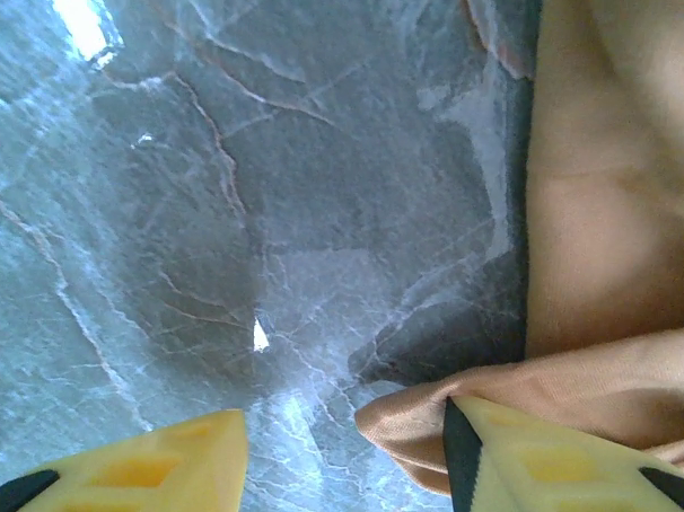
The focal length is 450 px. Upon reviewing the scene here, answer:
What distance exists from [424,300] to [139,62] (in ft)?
0.208

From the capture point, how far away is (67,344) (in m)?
0.087

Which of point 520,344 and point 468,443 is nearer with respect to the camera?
point 468,443

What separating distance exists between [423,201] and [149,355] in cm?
6.3

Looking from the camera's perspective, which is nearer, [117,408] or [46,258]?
[46,258]

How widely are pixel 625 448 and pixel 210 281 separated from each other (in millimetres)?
74

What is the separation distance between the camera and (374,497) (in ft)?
0.424

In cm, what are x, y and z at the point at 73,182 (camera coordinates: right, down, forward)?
(-4.2, -1.2, 6.9)

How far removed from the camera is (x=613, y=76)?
0.210ft

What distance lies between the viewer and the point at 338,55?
0.062 m

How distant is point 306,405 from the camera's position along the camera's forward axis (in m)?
0.104

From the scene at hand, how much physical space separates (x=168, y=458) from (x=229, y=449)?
14 millimetres

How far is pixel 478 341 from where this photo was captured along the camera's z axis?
0.096m

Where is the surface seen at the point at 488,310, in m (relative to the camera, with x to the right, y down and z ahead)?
(0.030, 0.011, 0.091)

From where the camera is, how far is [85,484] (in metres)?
0.063

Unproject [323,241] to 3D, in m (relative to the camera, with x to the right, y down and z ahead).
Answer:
(-0.003, -0.003, 0.079)

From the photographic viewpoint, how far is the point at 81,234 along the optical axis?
0.074 meters

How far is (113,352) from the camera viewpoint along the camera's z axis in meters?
0.090

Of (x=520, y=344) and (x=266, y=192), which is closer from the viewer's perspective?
(x=266, y=192)
